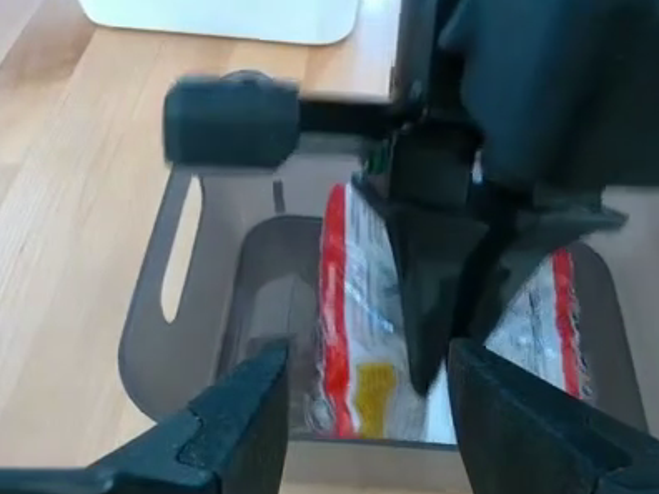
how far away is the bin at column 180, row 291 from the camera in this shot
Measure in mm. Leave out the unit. 244
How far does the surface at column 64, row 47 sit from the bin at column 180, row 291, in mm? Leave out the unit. 206
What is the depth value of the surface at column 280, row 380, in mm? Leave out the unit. 87
